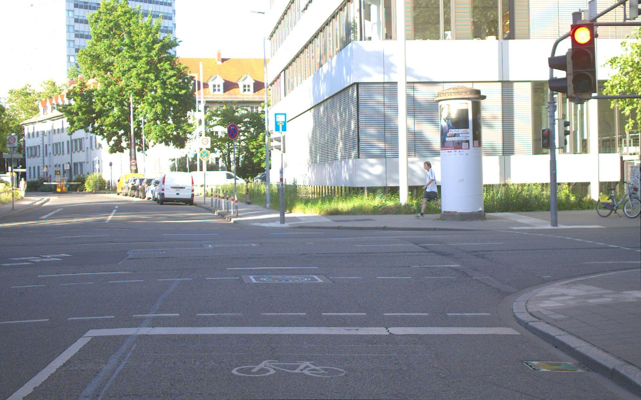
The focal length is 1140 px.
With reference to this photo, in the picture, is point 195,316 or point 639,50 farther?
point 639,50

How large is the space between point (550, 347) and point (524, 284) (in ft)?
18.1

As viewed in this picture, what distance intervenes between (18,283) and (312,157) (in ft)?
171

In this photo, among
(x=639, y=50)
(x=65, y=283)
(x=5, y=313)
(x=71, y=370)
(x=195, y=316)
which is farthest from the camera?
(x=639, y=50)

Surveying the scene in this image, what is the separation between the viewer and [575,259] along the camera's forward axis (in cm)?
2003

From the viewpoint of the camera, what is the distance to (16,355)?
1026cm

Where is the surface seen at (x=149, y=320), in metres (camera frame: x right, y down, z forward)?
(-1.84, 1.34, 12.46)

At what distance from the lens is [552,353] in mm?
10378

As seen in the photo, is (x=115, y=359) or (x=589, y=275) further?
(x=589, y=275)

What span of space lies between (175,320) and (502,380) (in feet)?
14.9

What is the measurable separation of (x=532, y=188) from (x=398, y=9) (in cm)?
1462

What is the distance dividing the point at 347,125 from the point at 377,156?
6.62 m

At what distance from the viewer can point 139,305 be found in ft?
45.0

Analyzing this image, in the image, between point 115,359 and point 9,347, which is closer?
point 115,359

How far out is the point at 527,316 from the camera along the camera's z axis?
501 inches

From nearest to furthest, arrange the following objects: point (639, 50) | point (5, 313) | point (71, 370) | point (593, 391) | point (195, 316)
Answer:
1. point (593, 391)
2. point (71, 370)
3. point (195, 316)
4. point (5, 313)
5. point (639, 50)

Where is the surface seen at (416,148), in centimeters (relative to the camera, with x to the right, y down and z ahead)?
(369, -179, 4319)

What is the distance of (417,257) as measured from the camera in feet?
67.1

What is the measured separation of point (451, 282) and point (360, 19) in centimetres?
3415

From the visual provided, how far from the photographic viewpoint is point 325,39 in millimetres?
61837

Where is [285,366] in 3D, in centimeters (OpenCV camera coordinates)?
(-26, 139, 937)

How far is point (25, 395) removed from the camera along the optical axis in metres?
8.19

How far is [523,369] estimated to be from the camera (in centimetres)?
948
